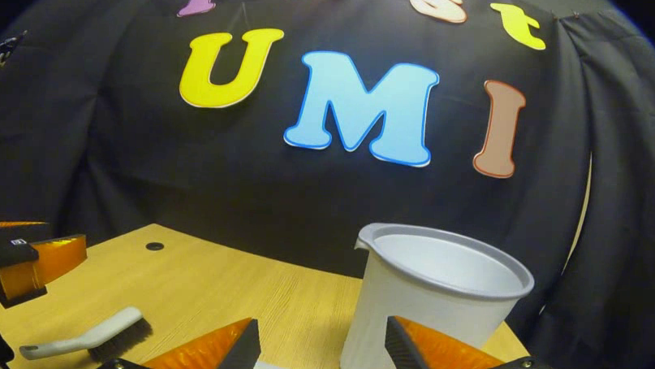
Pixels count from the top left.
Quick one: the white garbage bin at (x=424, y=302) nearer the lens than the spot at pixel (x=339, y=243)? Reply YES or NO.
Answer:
YES
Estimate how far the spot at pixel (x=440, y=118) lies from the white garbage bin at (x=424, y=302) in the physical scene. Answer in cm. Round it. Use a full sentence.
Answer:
The distance separating the white garbage bin at (x=424, y=302) and the spot at pixel (x=440, y=118) is roughly 50 cm.
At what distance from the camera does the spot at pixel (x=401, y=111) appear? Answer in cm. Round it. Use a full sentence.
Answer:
The spot at pixel (x=401, y=111) has a depth from the camera of 57 cm.
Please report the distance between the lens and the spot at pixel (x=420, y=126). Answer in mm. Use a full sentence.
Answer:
The spot at pixel (x=420, y=126) is at a depth of 565 mm.
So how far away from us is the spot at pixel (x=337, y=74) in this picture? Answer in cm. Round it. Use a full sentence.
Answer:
Along the camera's viewing axis, the spot at pixel (x=337, y=74) is 58 cm out.
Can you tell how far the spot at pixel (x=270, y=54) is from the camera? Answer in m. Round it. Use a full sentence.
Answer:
The distance between the lens and the spot at pixel (x=270, y=54) is 0.59 m.
